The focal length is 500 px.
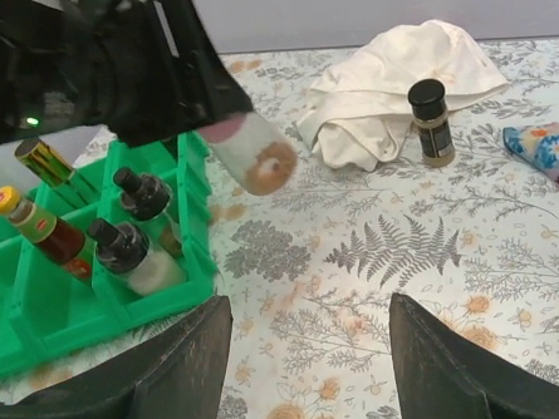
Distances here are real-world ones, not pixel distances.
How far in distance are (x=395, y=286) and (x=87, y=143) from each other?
726 millimetres

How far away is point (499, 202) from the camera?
1.766 feet

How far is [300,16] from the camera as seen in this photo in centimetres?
87.2

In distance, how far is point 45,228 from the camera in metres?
0.594

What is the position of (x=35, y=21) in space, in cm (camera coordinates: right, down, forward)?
(-11.1, -8.6, 23.9)

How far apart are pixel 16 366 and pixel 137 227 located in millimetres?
250

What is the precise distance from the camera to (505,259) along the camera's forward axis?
49.3cm

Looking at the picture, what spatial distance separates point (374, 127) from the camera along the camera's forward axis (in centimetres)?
63.0

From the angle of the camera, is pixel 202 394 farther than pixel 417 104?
No

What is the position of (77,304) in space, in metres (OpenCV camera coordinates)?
(-0.281, 0.133, 0.697)

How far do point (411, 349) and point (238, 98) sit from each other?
11.63 inches

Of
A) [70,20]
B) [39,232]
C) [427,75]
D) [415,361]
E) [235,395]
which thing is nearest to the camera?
[415,361]

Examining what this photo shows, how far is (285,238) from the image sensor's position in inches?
24.71

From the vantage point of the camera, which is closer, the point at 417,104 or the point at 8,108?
the point at 8,108

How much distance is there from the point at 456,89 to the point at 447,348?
1.993 ft

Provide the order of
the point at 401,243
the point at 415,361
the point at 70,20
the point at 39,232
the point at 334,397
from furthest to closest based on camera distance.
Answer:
1. the point at 39,232
2. the point at 401,243
3. the point at 334,397
4. the point at 70,20
5. the point at 415,361

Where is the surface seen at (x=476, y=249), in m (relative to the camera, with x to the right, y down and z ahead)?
(0.211, 0.042, 0.514)

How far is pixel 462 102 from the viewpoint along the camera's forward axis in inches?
25.42

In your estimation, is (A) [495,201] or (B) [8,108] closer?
(B) [8,108]

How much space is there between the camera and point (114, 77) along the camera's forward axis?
29.6 cm

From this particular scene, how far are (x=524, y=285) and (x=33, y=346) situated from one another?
575mm

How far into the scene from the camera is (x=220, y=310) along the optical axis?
0.131 m

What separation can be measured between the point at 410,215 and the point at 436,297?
116 millimetres
